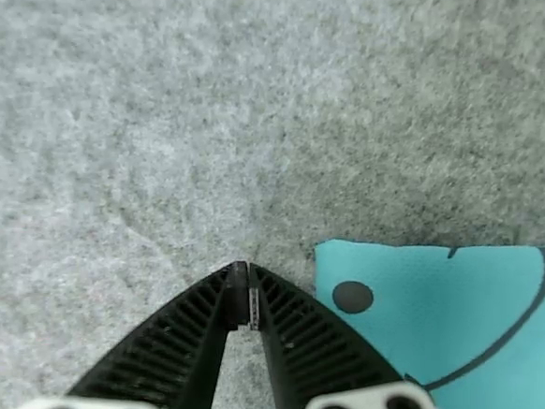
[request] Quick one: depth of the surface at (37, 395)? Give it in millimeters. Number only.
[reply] 139
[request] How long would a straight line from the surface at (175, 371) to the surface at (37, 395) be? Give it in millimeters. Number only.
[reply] 86
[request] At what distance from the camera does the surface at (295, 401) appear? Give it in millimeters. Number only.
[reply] 77
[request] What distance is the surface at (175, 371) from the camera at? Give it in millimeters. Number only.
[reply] 83
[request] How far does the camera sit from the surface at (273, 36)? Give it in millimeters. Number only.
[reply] 117
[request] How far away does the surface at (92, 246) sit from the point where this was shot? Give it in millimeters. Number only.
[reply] 128
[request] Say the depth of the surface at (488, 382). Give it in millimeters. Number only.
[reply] 126
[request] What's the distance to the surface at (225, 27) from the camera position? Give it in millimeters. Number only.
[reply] 116
